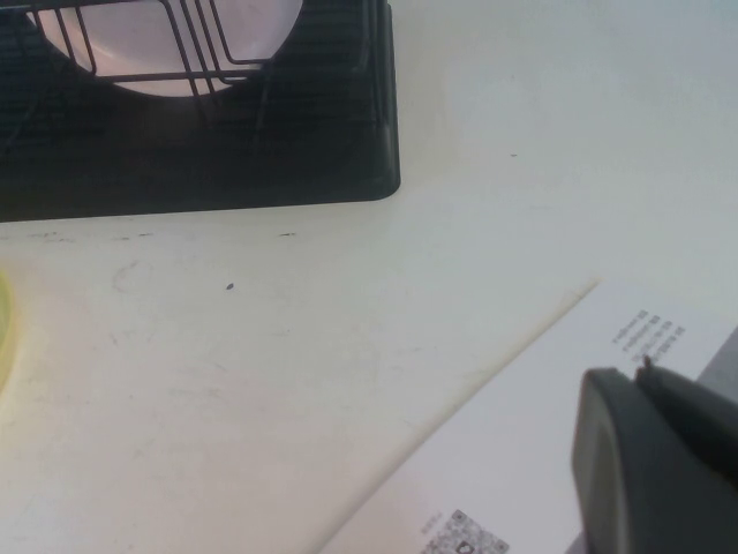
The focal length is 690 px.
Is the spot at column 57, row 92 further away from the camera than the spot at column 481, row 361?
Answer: Yes.
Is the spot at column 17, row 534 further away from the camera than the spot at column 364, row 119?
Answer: No.
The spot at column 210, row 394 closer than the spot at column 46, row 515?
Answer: No.
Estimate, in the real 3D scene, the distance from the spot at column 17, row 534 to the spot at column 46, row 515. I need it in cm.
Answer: 1 cm.
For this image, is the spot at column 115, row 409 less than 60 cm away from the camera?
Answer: Yes.
